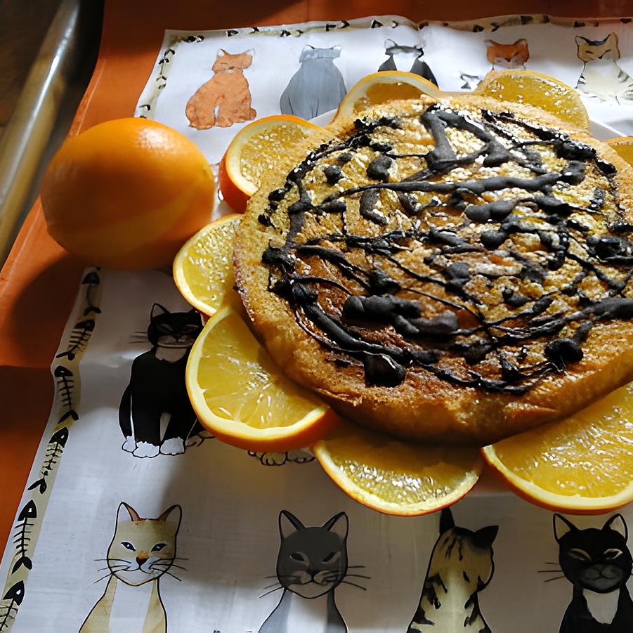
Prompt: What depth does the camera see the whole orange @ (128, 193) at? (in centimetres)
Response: 44.1cm, roughly.

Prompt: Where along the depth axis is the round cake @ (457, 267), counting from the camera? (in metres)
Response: I'd estimate 0.405m.

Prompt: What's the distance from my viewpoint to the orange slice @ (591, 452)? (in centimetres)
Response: About 37.0cm from the camera.

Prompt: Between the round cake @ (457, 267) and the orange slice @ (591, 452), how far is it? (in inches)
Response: They're about 3.8in apart.

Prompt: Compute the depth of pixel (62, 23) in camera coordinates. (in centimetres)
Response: 59.3cm, roughly.

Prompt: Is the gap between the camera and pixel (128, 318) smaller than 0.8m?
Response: yes

